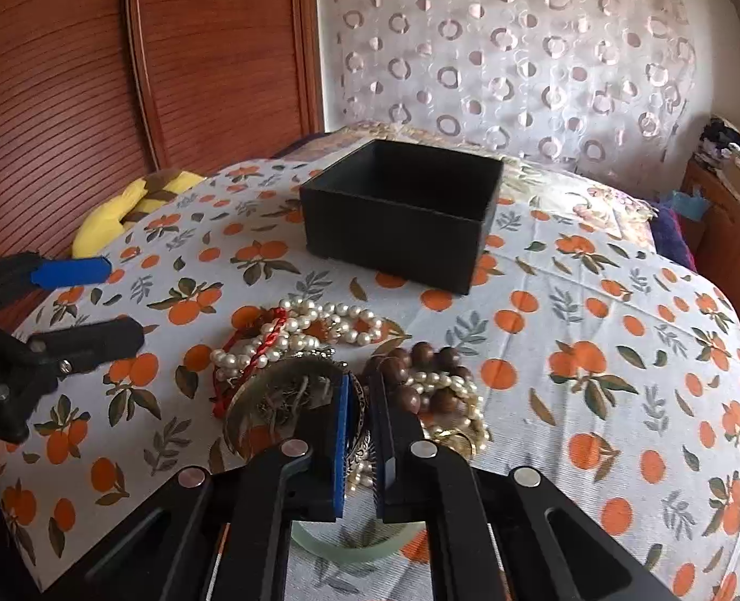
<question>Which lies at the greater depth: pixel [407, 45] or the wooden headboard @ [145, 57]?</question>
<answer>pixel [407, 45]</answer>
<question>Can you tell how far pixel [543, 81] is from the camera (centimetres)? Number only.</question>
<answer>140.8</answer>
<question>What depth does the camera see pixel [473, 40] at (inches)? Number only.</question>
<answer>56.0</answer>
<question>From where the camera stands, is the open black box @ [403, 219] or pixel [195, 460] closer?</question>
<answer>pixel [195, 460]</answer>
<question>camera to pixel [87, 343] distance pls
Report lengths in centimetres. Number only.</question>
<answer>9.2</answer>
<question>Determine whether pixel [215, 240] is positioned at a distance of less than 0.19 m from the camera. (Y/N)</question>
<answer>N</answer>
